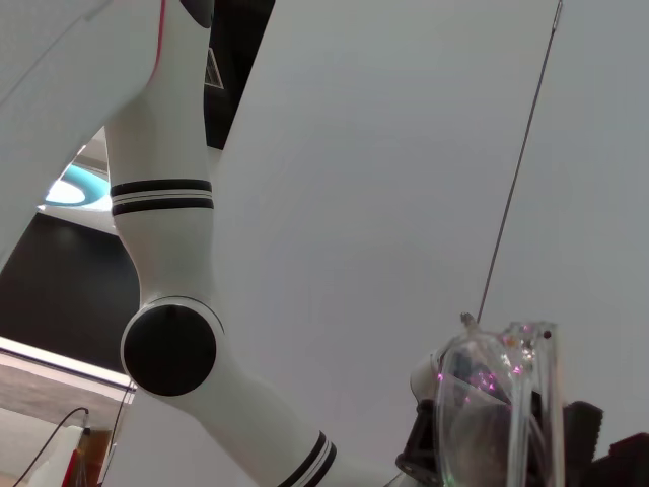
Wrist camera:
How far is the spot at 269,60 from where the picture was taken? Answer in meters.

The spot at 269,60 sits about 0.798 m away.

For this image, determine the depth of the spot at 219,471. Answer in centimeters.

Depth: 70.4 cm.

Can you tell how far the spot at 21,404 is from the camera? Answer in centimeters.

Its depth is about 335.6 cm.

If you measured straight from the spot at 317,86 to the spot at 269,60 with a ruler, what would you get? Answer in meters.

Just about 0.072 m.

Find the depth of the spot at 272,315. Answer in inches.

Roughly 29.0 in.

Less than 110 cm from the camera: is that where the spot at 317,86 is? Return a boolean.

true

